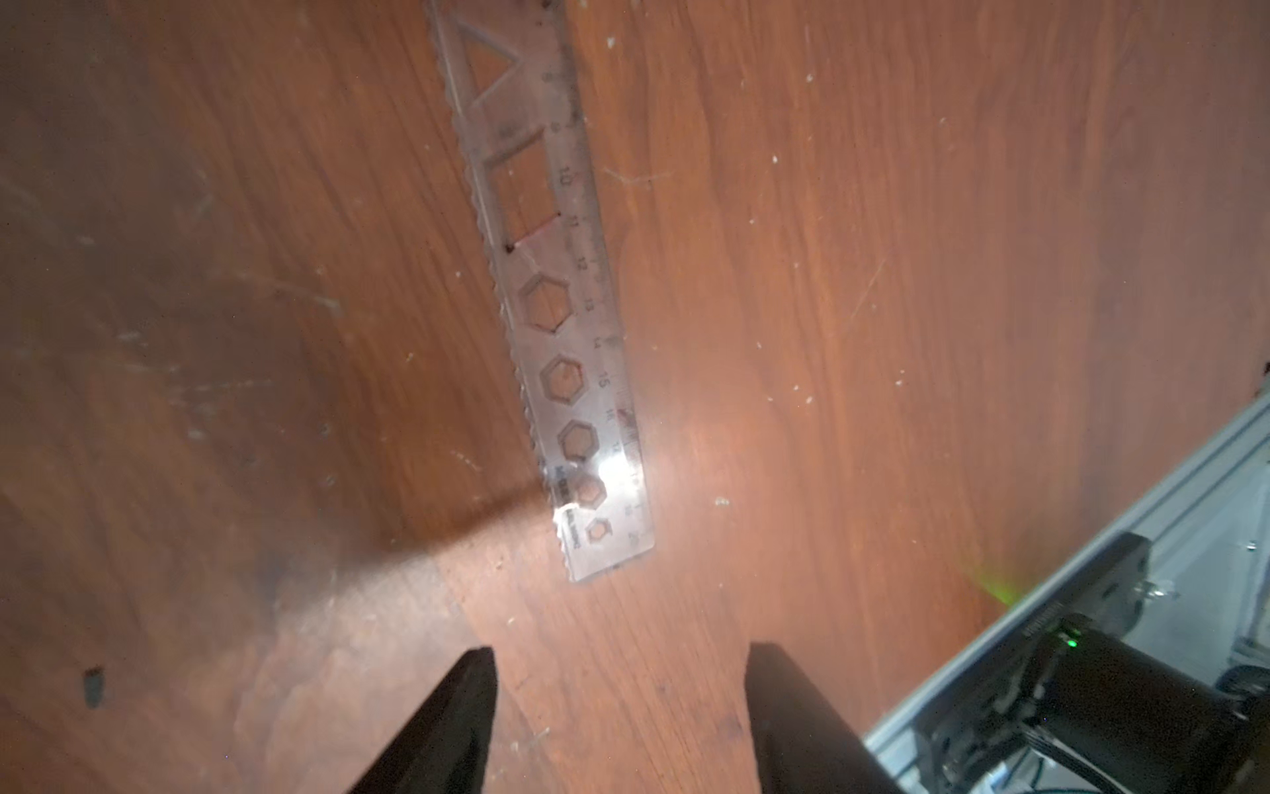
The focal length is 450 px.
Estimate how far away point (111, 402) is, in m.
0.091
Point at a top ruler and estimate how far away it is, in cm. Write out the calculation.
Position in the image: (549, 268)
Opposite edges: (497, 291), (609, 268)
Span in pixels = √((609 - 497)² + (291 - 268)²) = 114 px
Actual span ≈ 3.1 cm
Depth = focal length · actual span / span in pixels = 450 · 3.1 / 114 = 12.2 cm
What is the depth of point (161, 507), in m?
0.098
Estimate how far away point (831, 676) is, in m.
0.206
